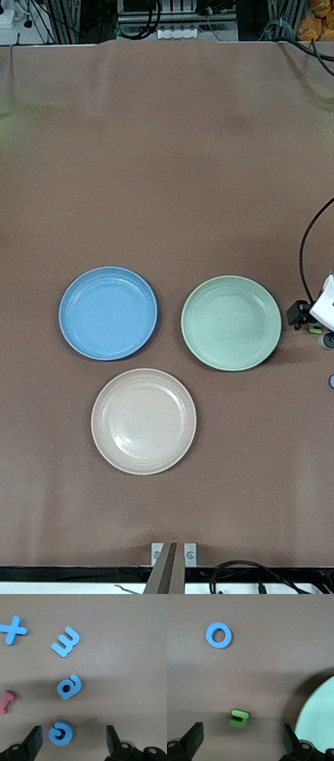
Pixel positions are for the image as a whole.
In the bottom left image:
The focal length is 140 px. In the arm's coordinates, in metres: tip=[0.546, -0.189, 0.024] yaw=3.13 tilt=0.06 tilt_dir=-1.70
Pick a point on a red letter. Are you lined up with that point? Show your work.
Red letter: pixel (4, 702)
Spot straight below the gripper: (75, 720)
Error right in the picture ≈ -0.095 m
Error up in the picture ≈ 0.030 m
Picture right, in the arm's axes = (cos(yaw), sin(yaw)) = (cos(3.13), sin(3.13)) = (-1.000, 0.012)
Picture up, in the arm's axes = (-sin(yaw), cos(yaw)) = (-0.012, -1.000)
Move = error right × picture right + error up × picture up = -0.095 × (-1.000, 0.012) + 0.030 × (-0.012, -1.000) = (0.095, -0.031) m
New position = tip + move = (0.546, -0.189) + (0.095, -0.031) = (0.641, -0.220) m
Distance to move = √(0.095² + (-0.031)²) = 0.100 m
Lined up (within 0.02 m)? 0.100 ≥ 0.02, so no
